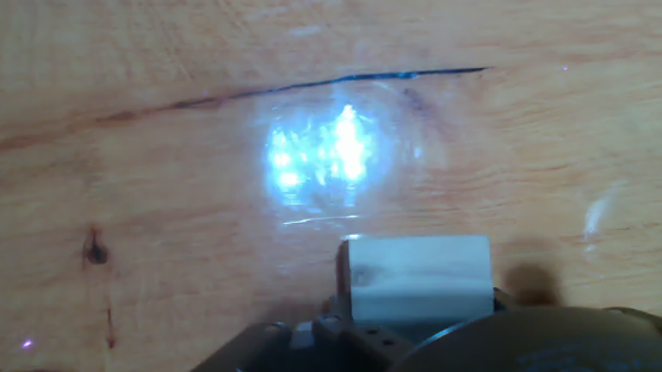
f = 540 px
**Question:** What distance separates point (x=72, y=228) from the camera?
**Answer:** about 24.6 cm

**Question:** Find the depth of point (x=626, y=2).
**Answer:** about 25.8 cm

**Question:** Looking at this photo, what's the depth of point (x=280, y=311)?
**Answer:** about 24.5 cm

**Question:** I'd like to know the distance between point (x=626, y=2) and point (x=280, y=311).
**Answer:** about 21.8 cm

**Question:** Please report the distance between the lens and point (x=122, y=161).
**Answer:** about 24.8 cm

